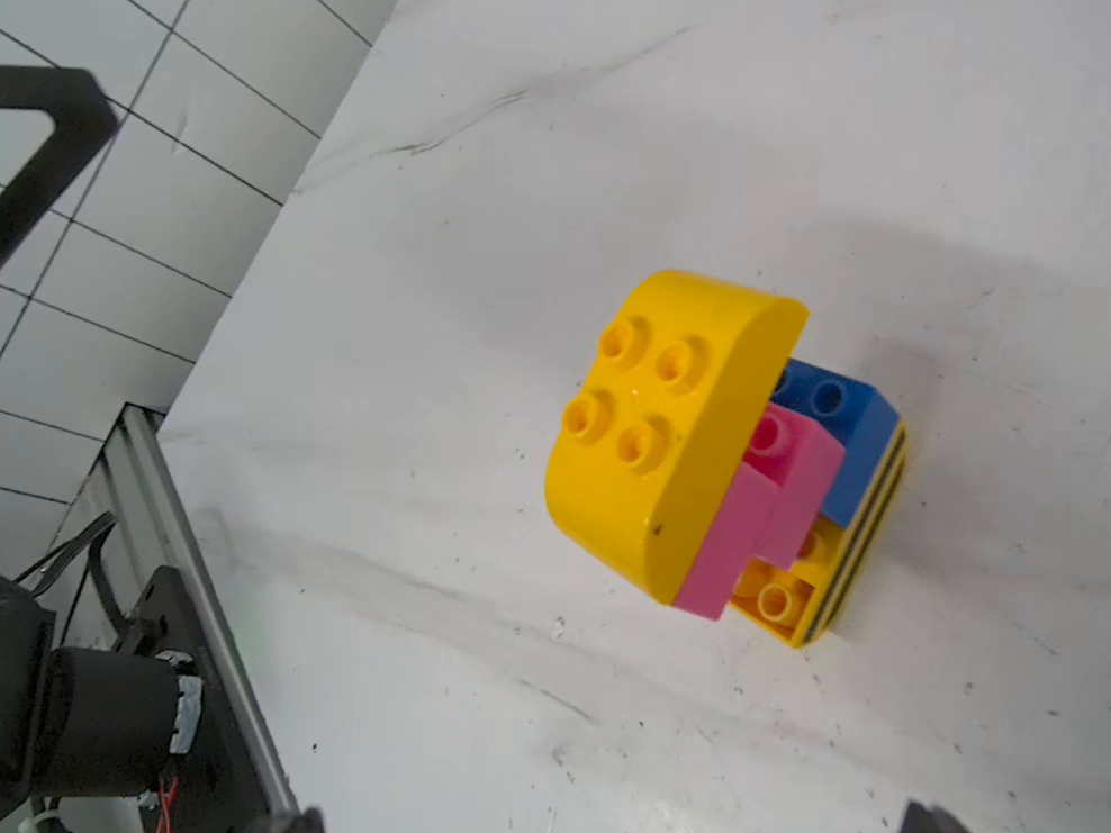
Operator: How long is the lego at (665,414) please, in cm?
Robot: I'd put the lego at (665,414) at 5.9 cm.
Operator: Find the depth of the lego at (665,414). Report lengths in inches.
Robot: Its depth is about 5.9 in.
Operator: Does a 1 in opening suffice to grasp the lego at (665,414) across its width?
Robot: No
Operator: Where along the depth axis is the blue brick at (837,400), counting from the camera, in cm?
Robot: That's 18.7 cm.
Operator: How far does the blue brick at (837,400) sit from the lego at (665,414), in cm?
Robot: Straight line: 5.8 cm.
